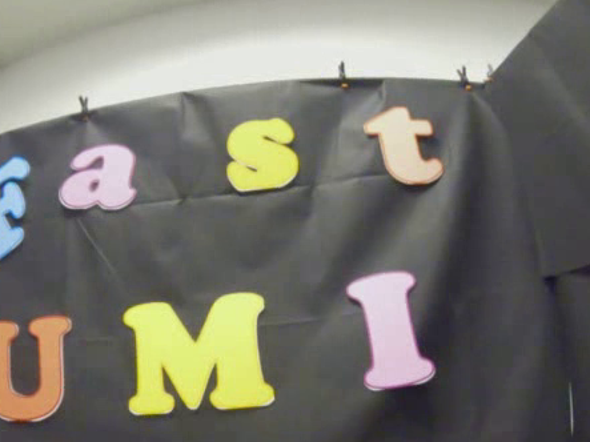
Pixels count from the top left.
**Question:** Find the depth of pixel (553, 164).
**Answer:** ~90.5 centimetres

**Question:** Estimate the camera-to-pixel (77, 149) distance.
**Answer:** ~110.7 centimetres

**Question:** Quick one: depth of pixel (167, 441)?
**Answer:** ~80.7 centimetres

